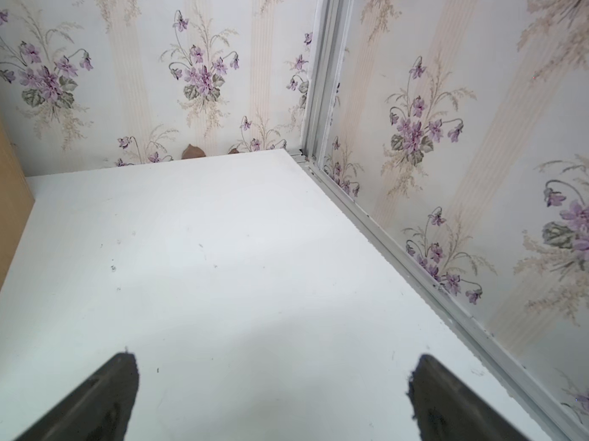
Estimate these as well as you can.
Q: What's the distance from my viewpoint to the point at (401, 437) in millimeters? A rough figure will do.
A: 222 millimeters.
Q: farther from camera: the point at (144, 161) than the point at (16, 38)? True or false?
A: True.
Q: Which is farther away in this picture, the point at (471, 312) or the point at (351, 292)?
A: The point at (471, 312).
